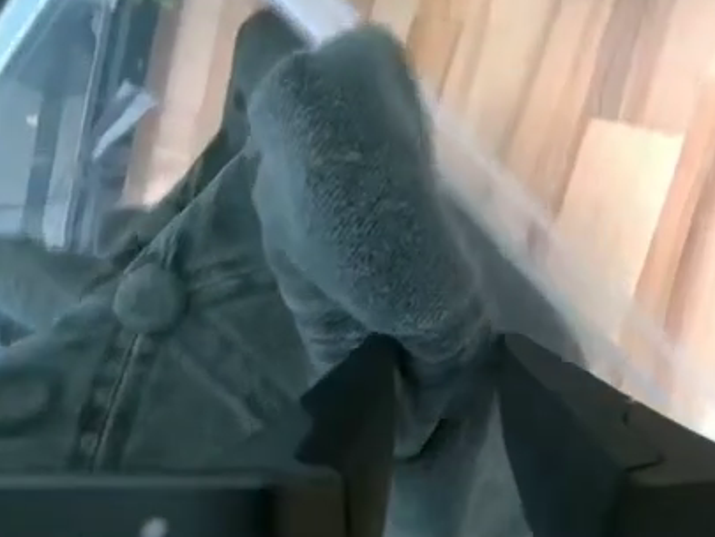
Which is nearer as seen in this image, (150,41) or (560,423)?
(560,423)

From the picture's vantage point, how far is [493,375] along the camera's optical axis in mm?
106

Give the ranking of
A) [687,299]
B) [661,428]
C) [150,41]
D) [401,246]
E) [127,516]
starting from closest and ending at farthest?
1. [127,516]
2. [661,428]
3. [401,246]
4. [687,299]
5. [150,41]

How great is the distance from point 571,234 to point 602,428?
0.202 m

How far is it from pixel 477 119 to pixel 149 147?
7.36 inches

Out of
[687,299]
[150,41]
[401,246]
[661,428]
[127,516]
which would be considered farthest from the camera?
[150,41]

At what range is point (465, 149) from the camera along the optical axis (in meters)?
0.268

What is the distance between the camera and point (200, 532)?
0.036m

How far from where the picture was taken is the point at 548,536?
79 mm

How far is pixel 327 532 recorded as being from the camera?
52 millimetres

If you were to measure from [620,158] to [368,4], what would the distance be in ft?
0.469

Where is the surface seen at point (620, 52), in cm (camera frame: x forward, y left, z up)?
(24.1, -11.5, 9.5)

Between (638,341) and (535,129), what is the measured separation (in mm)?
106

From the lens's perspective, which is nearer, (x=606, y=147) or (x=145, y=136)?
(x=606, y=147)

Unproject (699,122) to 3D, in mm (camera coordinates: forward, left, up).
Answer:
(231, -145, 62)

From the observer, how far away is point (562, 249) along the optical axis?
0.254 meters

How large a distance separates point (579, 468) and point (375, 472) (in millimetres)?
27

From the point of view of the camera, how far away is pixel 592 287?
0.251 metres

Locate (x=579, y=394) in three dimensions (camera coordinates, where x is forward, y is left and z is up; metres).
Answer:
(0.075, -0.030, -0.017)

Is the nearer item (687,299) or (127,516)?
(127,516)

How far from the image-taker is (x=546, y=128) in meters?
0.254

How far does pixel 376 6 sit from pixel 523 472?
9.89 inches

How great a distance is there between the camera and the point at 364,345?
98 mm
